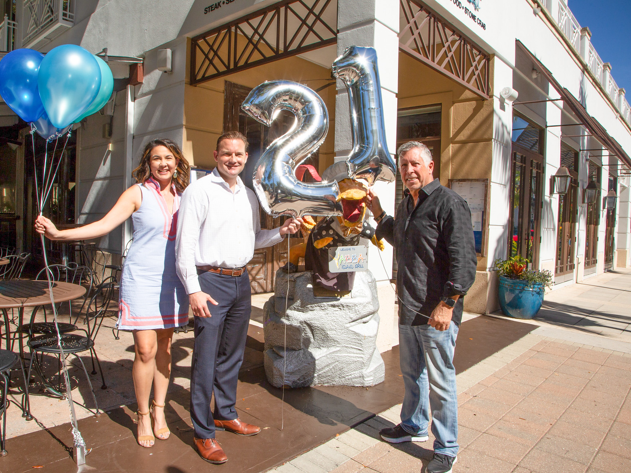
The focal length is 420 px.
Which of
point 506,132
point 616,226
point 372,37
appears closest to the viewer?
point 372,37

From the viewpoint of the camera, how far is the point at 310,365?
11.3 ft

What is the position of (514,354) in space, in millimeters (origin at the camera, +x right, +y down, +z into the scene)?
(2273, 1344, 4733)

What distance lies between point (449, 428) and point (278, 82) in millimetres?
2284

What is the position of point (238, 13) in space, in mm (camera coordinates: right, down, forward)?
(-1016, -2940, 5487)

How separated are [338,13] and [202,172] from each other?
2.84 m

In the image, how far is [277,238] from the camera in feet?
9.09

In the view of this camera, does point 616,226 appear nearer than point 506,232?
No

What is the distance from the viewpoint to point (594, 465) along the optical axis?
99.4 inches

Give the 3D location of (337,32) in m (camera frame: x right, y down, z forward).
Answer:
(0.25, -2.27, 4.62)

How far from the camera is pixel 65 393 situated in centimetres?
318

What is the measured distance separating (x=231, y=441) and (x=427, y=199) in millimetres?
1912

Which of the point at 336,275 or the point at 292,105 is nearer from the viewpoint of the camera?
the point at 292,105

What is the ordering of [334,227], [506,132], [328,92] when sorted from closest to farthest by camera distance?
[334,227] → [506,132] → [328,92]

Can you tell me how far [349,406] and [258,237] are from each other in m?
1.49

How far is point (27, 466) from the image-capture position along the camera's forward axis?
2269 millimetres

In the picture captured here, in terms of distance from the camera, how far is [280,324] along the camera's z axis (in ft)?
11.4

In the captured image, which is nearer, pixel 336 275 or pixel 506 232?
pixel 336 275

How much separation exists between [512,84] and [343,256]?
6159 mm

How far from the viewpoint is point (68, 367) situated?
3.69 metres

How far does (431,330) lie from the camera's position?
2.39 m

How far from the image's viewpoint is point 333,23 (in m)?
6.33

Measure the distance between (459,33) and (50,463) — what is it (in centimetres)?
661
